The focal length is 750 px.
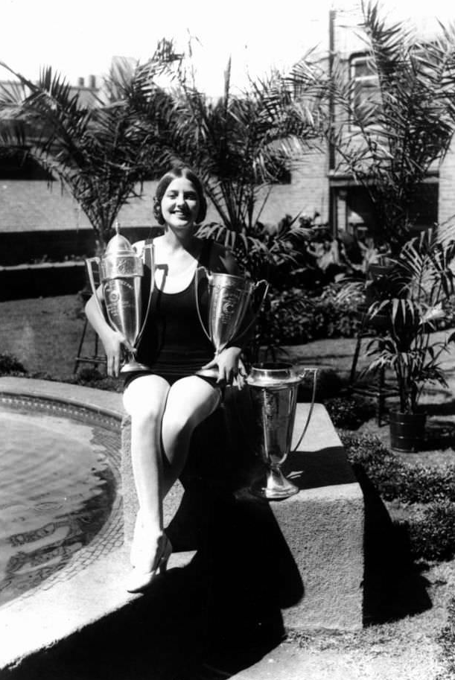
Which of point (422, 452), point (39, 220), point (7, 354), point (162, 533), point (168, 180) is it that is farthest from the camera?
point (39, 220)

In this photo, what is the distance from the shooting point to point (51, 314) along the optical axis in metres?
13.4

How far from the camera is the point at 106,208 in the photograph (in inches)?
318

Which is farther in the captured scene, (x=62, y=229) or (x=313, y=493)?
(x=62, y=229)

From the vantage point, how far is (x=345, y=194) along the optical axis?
54.1 ft

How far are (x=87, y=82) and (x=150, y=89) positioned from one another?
17852 millimetres

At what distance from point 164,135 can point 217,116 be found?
0.58 metres

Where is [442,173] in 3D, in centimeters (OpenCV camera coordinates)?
(394, -305, 1378)

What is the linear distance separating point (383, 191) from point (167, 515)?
3935 mm

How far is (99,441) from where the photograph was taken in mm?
5427

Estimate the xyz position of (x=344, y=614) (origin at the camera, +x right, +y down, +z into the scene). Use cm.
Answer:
(48, 113, 311)

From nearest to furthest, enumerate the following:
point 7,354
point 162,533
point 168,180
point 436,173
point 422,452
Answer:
point 162,533 → point 168,180 → point 422,452 → point 7,354 → point 436,173

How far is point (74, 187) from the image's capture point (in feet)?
26.7

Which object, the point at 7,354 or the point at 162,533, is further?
the point at 7,354

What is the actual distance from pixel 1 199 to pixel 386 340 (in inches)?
545

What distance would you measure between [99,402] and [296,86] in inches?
129

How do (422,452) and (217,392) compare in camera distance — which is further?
(422,452)

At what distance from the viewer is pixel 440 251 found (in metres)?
5.58

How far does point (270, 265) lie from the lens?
22.6ft

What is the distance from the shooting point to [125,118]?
7670mm

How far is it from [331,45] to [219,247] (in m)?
14.1

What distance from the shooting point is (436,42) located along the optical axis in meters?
6.16

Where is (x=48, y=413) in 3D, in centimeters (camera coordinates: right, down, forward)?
(-145, 60, 612)
